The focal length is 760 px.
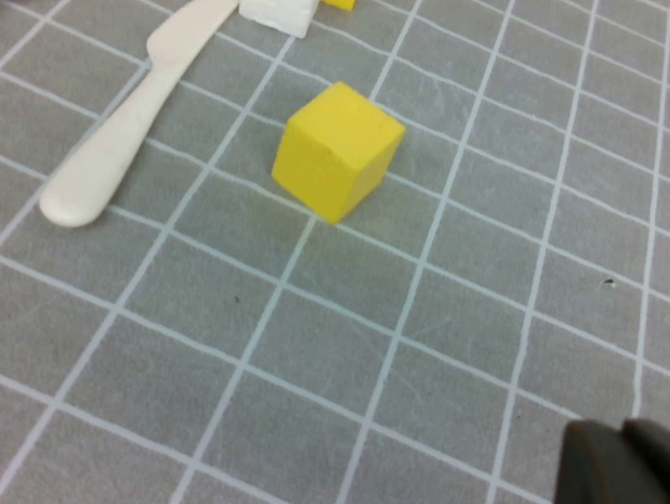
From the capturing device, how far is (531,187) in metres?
0.360

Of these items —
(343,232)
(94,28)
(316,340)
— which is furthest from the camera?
(94,28)

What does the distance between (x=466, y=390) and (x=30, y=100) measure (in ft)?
0.684

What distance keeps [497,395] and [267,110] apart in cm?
15.9

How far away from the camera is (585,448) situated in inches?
4.14

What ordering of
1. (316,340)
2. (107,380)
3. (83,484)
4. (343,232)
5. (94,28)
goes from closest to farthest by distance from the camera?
(83,484), (107,380), (316,340), (343,232), (94,28)

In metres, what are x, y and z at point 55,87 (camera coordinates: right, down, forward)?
(-0.117, -0.069, 0.318)

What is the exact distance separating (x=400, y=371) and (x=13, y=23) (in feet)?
0.736

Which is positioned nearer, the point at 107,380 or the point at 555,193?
the point at 107,380

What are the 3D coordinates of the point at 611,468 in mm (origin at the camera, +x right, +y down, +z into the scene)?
(35, 28, 98)

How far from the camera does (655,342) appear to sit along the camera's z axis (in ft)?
1.065

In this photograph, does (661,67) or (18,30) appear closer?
(18,30)

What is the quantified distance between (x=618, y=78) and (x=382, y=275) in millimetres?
212

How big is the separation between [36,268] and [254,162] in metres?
0.101

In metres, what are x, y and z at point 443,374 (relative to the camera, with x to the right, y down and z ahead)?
(0.041, 0.046, 0.287)

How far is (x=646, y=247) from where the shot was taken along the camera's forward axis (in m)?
0.357

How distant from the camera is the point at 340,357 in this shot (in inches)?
10.98

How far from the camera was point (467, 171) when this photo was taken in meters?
0.355

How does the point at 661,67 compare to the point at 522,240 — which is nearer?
the point at 522,240

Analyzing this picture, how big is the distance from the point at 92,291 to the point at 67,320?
0.046ft

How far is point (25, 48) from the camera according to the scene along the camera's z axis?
0.326 metres

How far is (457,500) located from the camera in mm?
259

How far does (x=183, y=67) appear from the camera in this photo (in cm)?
34.1
